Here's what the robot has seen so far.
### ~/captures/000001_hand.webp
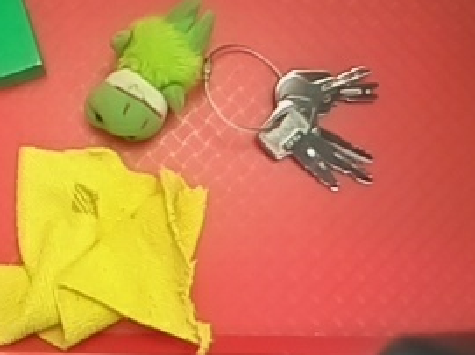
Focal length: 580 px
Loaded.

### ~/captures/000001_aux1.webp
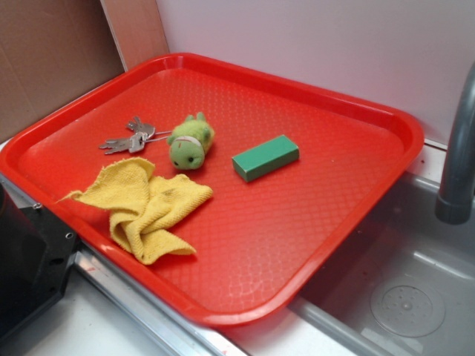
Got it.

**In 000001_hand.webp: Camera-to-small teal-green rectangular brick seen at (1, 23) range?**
About 0.282 m from the camera.

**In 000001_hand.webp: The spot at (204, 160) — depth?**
Close to 0.297 m.

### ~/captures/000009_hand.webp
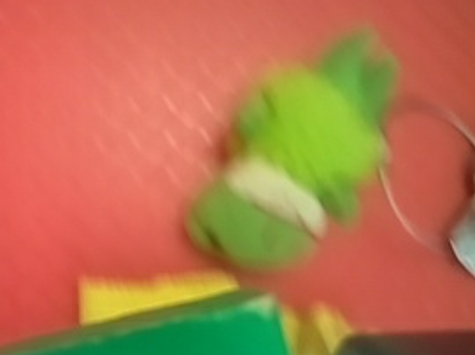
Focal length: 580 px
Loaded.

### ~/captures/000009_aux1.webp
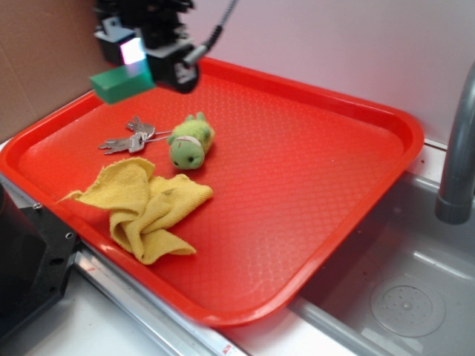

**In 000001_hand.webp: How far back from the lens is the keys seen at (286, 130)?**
It's roughly 0.298 m from the lens.

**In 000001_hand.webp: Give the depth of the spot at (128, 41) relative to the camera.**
Depth: 0.272 m.

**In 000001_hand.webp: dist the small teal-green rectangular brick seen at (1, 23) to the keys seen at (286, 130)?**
I'd say 0.154 m.

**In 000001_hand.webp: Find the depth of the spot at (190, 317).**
Maybe 0.262 m.

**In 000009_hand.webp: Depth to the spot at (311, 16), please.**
It's roughly 0.199 m from the lens.

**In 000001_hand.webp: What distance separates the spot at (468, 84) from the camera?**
Close to 0.327 m.

